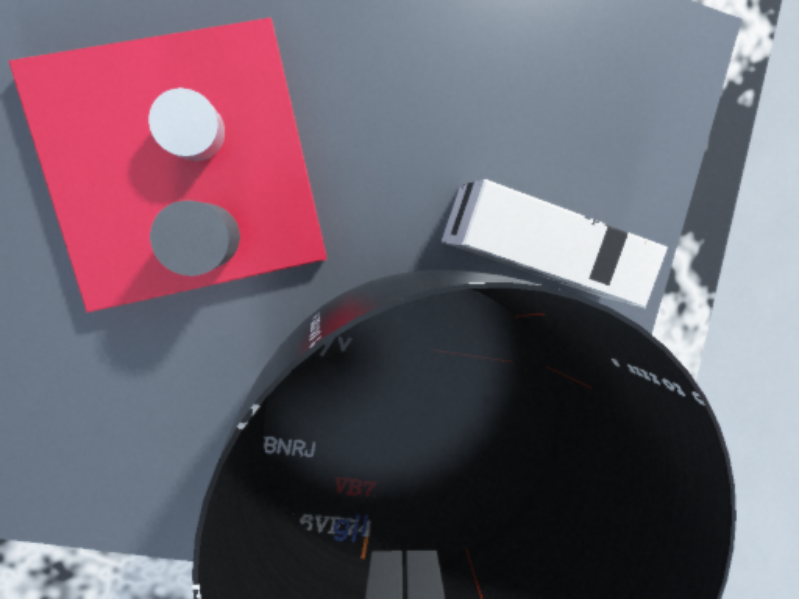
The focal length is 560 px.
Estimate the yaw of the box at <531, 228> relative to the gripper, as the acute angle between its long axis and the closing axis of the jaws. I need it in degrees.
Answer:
20
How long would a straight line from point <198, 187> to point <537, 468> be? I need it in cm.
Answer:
17.3
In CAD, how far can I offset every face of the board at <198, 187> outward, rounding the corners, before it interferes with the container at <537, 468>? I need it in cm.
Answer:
1.4
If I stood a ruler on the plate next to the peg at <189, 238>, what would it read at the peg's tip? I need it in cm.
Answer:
2.9
